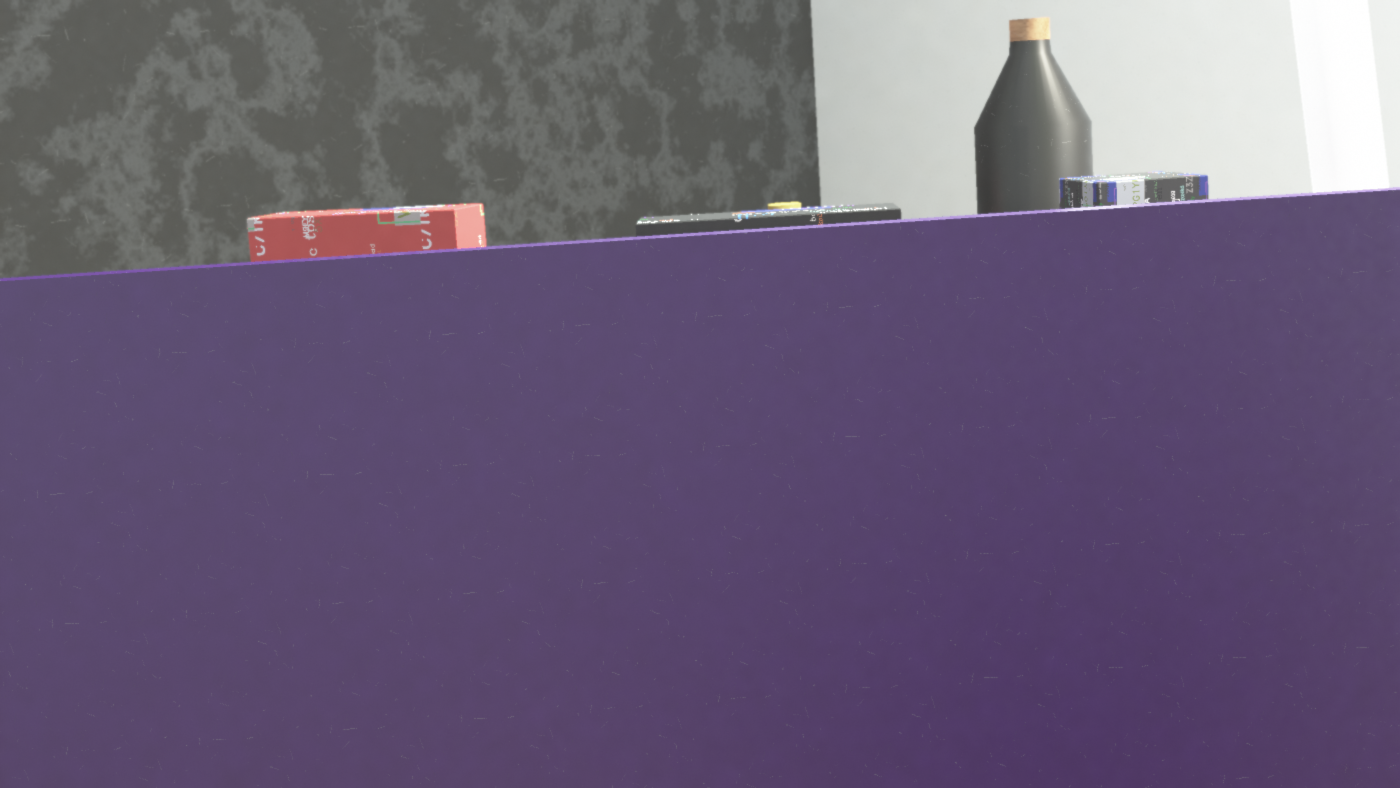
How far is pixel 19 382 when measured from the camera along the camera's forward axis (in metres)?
1.035

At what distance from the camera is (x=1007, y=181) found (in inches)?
57.05

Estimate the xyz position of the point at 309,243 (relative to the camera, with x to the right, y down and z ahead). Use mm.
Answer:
(-286, -110, 1430)

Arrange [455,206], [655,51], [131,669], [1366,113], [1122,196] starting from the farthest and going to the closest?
[655,51] > [1366,113] > [455,206] > [1122,196] > [131,669]

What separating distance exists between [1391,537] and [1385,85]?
3396mm

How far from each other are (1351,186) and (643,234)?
0.656m

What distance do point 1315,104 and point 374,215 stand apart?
0.787 m

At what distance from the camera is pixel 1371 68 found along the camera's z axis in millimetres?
1623

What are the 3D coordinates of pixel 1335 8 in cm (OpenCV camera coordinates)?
(52.3, -31.8, 160.9)

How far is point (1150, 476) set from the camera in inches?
42.82

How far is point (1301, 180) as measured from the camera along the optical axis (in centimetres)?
441.2

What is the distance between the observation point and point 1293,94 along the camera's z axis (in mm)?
4395

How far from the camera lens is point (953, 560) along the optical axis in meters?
1.087

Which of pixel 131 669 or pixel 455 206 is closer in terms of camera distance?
pixel 131 669

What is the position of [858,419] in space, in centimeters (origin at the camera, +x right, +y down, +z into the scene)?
(8.7, 1.4, 107.1)

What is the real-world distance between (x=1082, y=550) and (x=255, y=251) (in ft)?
2.212

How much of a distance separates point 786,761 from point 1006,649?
0.139 metres

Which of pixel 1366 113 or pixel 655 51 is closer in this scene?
pixel 1366 113

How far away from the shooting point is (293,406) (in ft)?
3.436

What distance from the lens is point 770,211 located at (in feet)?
4.450

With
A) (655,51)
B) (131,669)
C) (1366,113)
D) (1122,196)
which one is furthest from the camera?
(655,51)

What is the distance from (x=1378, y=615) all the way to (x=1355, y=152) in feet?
2.043
